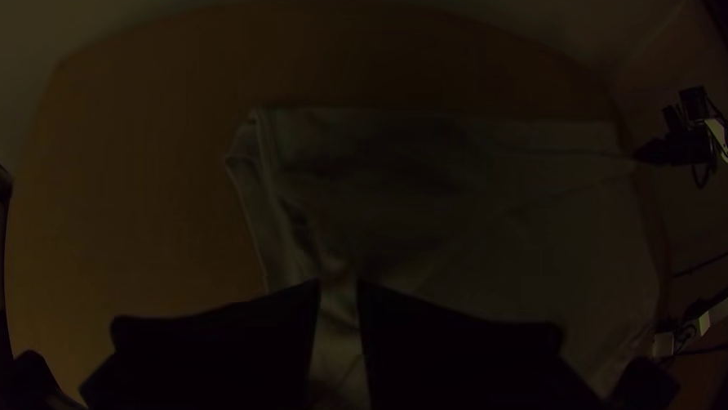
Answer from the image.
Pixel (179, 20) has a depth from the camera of 24.1 cm.
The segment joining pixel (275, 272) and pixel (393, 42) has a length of 27.9 cm.
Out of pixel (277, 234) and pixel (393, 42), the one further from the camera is pixel (393, 42).
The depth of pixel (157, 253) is 15.5 cm.
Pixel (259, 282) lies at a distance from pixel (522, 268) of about 21.8 cm.
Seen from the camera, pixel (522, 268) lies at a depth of 22.2 cm.
